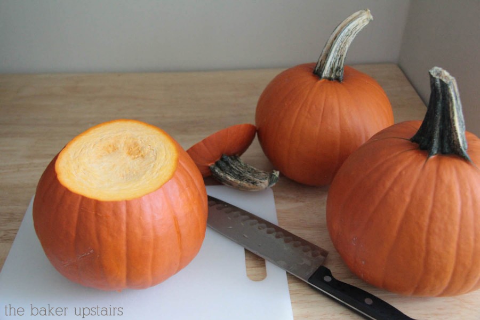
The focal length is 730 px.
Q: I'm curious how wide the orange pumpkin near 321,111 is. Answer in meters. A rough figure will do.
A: 0.13 meters.
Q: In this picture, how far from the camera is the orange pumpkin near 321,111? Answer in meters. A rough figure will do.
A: 0.86 meters.
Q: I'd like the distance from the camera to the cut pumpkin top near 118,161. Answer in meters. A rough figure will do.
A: 0.74 meters.
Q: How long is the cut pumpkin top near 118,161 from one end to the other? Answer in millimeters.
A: 123 millimeters.
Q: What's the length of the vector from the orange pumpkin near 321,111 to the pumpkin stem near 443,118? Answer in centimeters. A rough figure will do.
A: 18 centimeters.
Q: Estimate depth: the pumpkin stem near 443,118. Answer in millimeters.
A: 714 millimeters.
